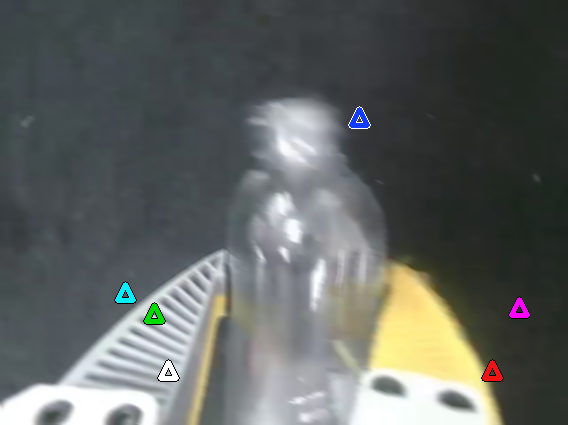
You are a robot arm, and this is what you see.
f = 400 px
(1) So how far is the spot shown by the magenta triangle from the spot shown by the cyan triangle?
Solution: Approx. 136 millimeters
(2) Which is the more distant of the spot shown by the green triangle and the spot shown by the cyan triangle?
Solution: The spot shown by the cyan triangle
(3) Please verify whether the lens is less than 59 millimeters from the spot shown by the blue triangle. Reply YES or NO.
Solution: NO
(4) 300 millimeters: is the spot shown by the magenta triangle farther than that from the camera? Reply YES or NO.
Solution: NO
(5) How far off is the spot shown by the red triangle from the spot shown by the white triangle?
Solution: Approx. 120 millimeters
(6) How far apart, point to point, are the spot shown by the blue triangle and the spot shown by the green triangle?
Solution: Approx. 81 millimeters
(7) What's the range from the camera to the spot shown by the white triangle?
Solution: Approx. 84 millimeters
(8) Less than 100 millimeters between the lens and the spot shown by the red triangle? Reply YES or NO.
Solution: NO
